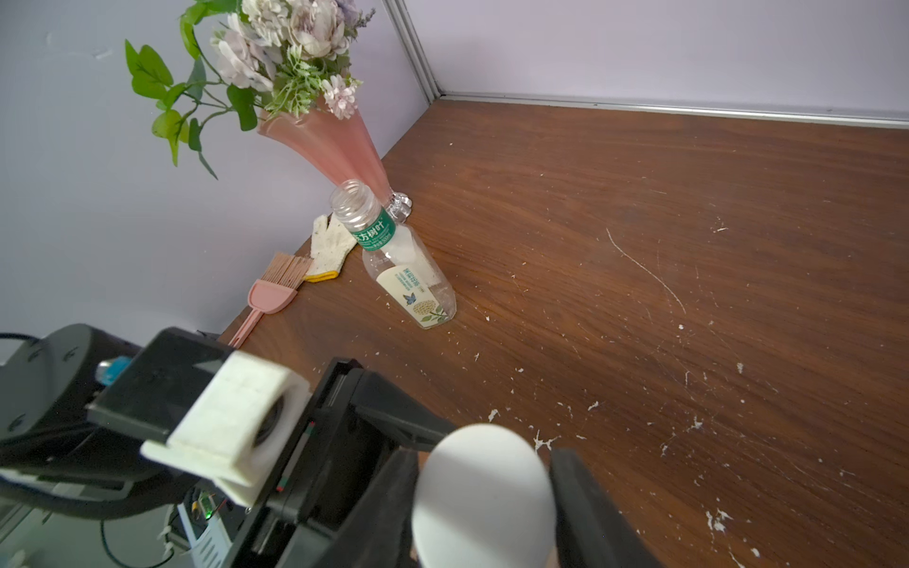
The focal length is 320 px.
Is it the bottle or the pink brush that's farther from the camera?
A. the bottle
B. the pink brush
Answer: B
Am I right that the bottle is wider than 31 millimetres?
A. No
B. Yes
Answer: B
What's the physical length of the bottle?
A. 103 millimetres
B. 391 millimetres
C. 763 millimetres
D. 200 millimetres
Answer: D
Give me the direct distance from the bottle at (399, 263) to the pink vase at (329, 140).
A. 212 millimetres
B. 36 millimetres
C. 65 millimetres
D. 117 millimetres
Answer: A
